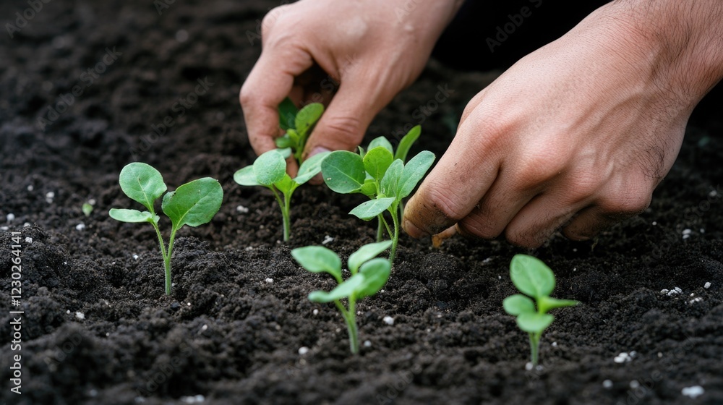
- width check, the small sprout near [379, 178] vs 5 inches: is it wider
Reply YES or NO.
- NO
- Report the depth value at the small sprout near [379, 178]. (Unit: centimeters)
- I'd say 49.2 centimeters.
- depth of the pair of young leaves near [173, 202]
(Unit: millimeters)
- The camera is 482 millimeters from the pair of young leaves near [173, 202].
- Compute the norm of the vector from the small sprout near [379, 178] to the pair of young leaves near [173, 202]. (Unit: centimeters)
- Approximately 10.4 centimeters.
